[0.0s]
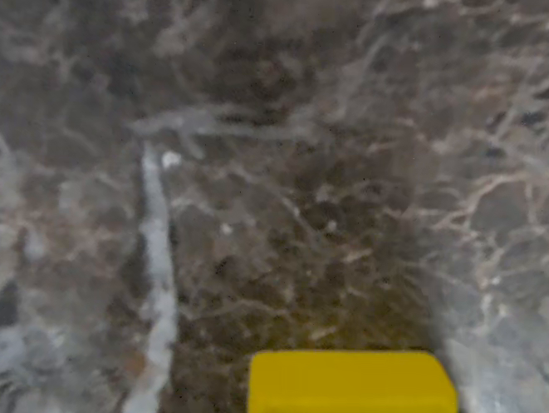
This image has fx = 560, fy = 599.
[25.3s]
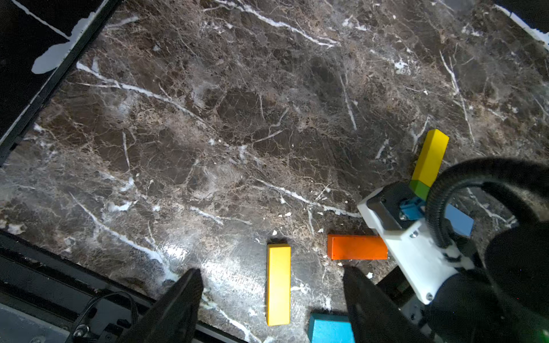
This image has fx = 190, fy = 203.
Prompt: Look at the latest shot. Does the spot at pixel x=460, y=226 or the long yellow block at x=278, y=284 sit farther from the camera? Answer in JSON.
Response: {"result": "spot at pixel x=460, y=226"}

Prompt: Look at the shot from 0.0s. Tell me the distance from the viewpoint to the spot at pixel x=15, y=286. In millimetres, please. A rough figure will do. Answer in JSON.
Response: {"result_mm": 87}

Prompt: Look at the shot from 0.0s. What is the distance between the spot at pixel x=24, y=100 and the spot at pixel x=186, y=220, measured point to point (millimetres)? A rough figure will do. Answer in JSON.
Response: {"result_mm": 27}

